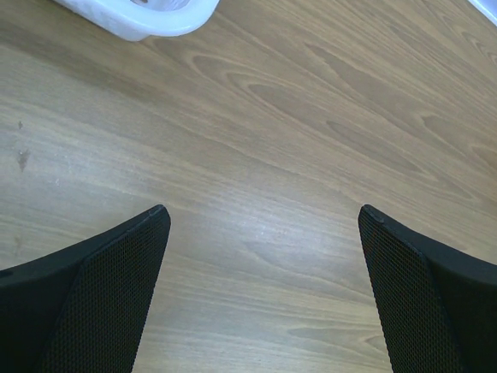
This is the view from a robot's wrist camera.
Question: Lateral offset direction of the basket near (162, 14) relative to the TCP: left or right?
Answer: left

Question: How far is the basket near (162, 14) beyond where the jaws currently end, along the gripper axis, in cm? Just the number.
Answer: 10.8

